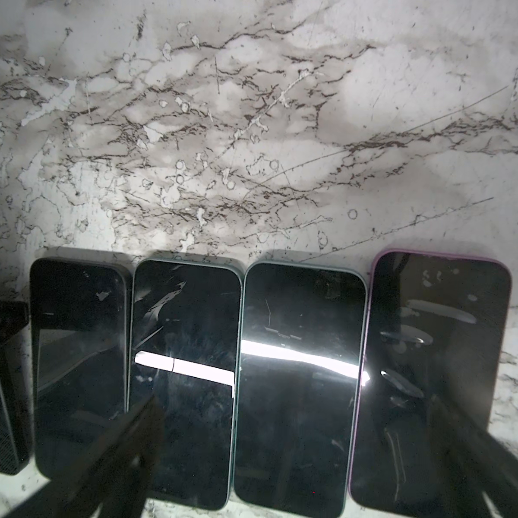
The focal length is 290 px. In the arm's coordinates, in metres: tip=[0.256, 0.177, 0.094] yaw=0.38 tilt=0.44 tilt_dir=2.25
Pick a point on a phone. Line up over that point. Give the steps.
Phone: pixel (303, 311)
Where the gripper would land: (308, 335)
Offset right in the picture: about -0.002 m
Offset up in the picture: about 0.014 m
Picture right, in the arm's axes = (cos(yaw), sin(yaw)) = (cos(0.38), sin(0.38)) = (0.929, 0.371)
Picture up, in the arm's axes = (-sin(yaw), cos(yaw)) = (-0.371, 0.929)
Move = offset right * picture right + offset up * picture up = -0.002 * (0.929, 0.371) + 0.014 * (-0.371, 0.929) = (-0.007, 0.012) m
Target = tip + move = (0.256, 0.177) + (-0.007, 0.012) = (0.249, 0.189) m
Length of the move = sqrt((-0.007)^2 + 0.012^2) = 0.014 m
Already lined up (within 0.02 m)? 0.014 < 0.02, so yes
